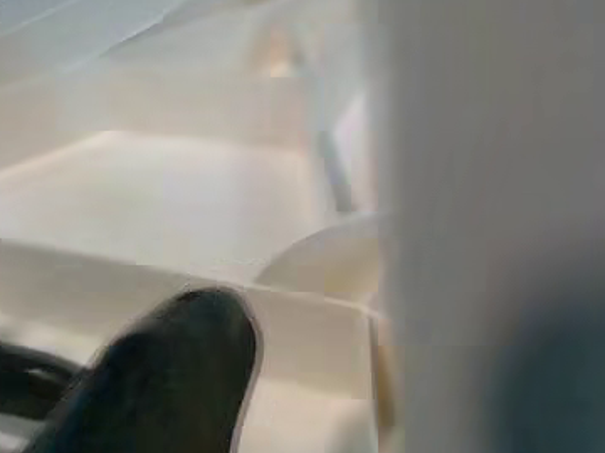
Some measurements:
Operator: how far away is the spot at pixel 158,54 from the camera in this shot
(in cm) Roughly is fine. Write numbers in words.
Robot: Thirty-two centimetres
Operator: Is the spot at pixel 251,354 nearer to the camera than the spot at pixel 279,205, or the other way round?
Robot: The spot at pixel 251,354
Operator: i need the depth for the spot at pixel 158,130
(in cm) Roughly is fine. Write numbers in words.
Robot: Twenty-eight centimetres
Operator: Give me the range from the camera to the spot at pixel 91,108. (in cm) Roughly is fine. Write numbers in words.
Robot: Twenty-nine centimetres
Operator: How much extra depth does the spot at pixel 311,42 have over the spot at pixel 101,413? (in cm) Roughly is fine. Write numbers in words.
Robot: Twenty-seven centimetres
